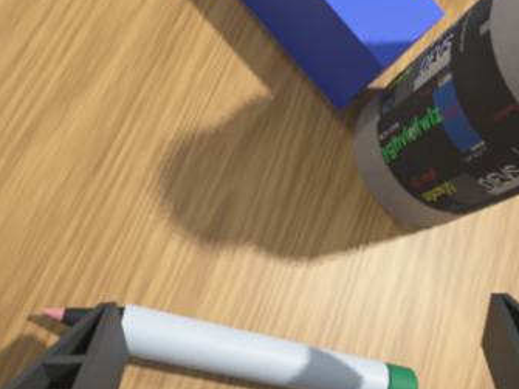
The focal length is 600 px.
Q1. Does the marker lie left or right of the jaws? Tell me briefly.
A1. Left, as far as I can tell.

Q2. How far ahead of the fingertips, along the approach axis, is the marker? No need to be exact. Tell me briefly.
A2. Approx. 1 cm.

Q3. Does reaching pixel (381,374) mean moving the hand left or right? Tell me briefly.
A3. For pixel (381,374), it's right.

